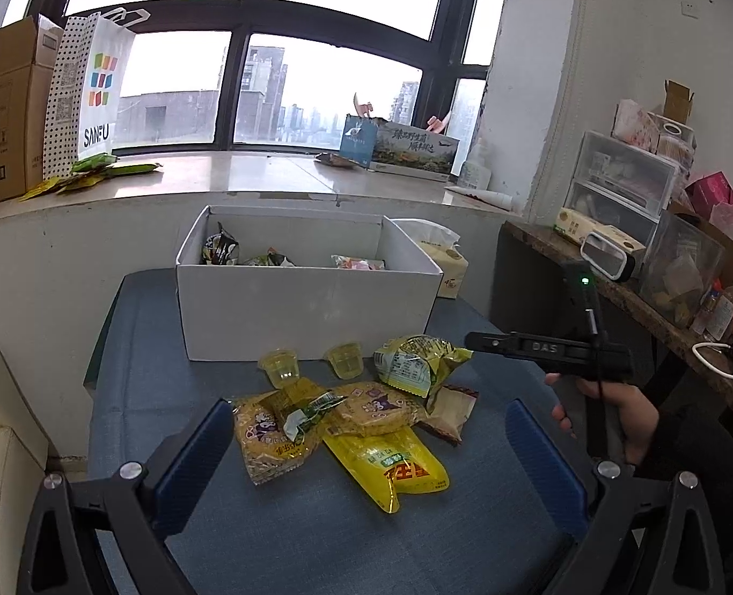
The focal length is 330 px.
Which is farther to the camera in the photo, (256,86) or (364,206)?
(256,86)

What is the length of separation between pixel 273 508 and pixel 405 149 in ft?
3.07

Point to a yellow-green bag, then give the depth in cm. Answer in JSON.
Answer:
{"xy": [416, 364], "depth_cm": 32.3}

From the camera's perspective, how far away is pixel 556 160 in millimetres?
766

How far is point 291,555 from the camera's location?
183 mm

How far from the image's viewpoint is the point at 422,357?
1.072ft

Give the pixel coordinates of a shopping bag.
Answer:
[89,94]

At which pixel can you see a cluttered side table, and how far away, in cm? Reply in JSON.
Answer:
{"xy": [632, 297], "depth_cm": 51.5}

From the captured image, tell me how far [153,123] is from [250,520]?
1079 millimetres

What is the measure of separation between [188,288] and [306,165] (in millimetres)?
612

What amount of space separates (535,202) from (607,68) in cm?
57.8

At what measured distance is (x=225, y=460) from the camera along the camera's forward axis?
24.2 centimetres

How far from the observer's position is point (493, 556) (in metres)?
0.20

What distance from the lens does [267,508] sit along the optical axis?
21.3cm

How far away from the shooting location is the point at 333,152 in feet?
3.53

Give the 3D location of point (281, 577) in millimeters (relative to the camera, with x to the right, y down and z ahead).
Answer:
(-61, 198, 165)

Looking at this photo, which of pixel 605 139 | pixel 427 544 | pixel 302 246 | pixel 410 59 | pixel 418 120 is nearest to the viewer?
pixel 427 544

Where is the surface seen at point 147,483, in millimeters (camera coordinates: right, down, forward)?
(-55, 46, 59)

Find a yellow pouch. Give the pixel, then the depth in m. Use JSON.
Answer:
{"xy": [394, 463], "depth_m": 0.247}

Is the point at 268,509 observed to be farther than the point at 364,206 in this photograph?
No

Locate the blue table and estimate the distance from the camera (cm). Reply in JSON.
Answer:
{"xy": [324, 533], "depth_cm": 20.5}

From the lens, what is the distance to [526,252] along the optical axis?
90.7cm

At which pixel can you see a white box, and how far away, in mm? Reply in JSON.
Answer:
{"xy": [303, 308], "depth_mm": 337}
